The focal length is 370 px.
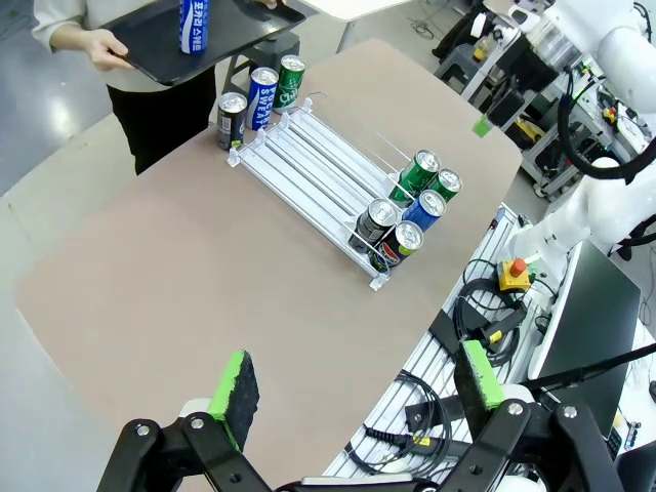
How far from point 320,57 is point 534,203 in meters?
1.782

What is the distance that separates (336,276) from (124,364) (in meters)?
0.394

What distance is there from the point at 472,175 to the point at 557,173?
184.0 centimetres

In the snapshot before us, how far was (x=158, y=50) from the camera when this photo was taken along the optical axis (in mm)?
573

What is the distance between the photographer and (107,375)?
487 millimetres

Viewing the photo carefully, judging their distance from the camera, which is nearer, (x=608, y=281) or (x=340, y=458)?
(x=340, y=458)

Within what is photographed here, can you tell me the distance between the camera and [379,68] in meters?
0.964

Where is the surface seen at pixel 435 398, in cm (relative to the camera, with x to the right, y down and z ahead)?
(23.5, 32.3, 74.3)

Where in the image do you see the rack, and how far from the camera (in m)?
(309, 154), 0.752 m

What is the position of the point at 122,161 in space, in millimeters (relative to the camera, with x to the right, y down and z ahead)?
(-996, -431, 1588)

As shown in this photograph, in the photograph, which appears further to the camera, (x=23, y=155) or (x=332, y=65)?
(x=23, y=155)

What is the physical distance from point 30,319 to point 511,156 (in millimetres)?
1219

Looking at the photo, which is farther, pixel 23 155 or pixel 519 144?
pixel 519 144

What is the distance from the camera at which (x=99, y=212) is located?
585mm

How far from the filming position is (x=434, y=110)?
3.117 ft

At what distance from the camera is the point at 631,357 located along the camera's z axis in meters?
0.493

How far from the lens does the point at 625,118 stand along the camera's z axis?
5.578 ft

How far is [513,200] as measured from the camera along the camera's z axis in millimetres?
2235
